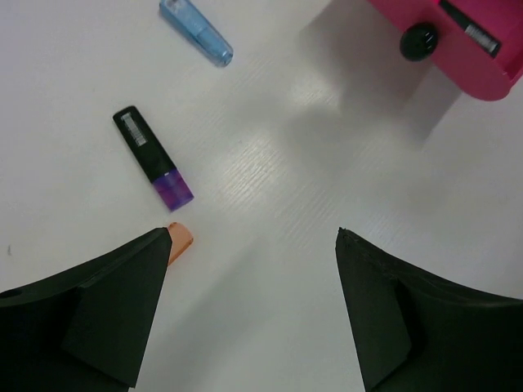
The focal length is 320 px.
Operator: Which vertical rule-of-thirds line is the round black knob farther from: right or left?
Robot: Left.
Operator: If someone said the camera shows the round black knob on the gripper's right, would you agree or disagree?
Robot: Agree.
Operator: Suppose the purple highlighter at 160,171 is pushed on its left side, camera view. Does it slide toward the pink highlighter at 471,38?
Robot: Yes.
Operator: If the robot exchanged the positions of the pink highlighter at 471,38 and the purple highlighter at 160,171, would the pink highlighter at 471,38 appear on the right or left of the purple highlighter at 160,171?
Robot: Left.
